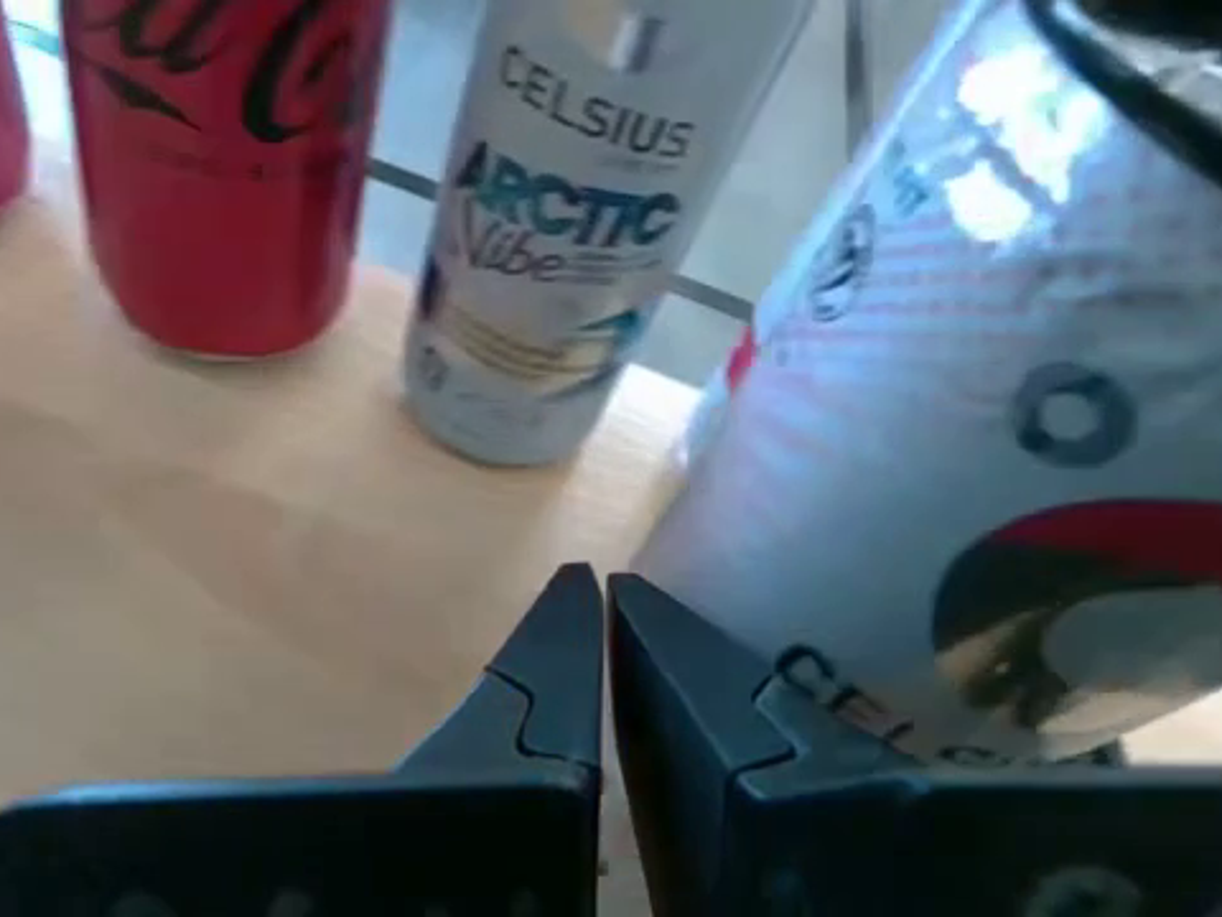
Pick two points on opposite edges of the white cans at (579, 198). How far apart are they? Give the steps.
Real span ≈ 5.3 cm
Edge pixels: (453, 134), (687, 253)
Span in the image = sqrt((687 - 453)^2 + (253 - 134)^2) = 263 px
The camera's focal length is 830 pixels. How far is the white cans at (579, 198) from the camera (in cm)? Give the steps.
Distance from the camera = focal length * real span / span in the image = 830 * 5.3 / 263 = 16.7 cm
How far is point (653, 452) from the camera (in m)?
0.240
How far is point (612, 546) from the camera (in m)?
0.217
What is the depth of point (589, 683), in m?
0.072
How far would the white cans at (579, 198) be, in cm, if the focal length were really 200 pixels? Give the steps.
Distance from the camera = focal length * real span / span in the image = 200 * 5.3 / 263 = 4.0 cm
